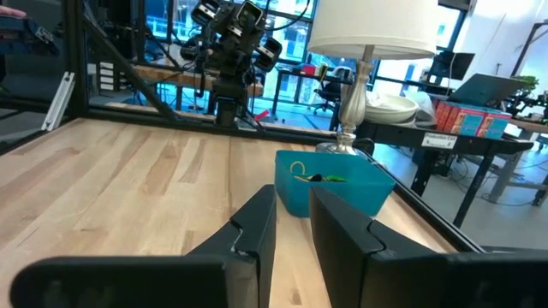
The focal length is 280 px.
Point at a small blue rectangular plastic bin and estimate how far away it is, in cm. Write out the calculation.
Position in the image: (366, 188)
Edges: (274, 182), (392, 188)
Size in pixels = √((392 - 274)² + (188 - 182)²) = 118 px
Physical size ≈ 19.5 cm
Distance = focal length × physical size / size in pixels = 280 × 19.5 / 118 = 46.3 cm
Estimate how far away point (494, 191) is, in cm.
276.5
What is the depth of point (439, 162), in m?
3.145
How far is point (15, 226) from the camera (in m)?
0.316
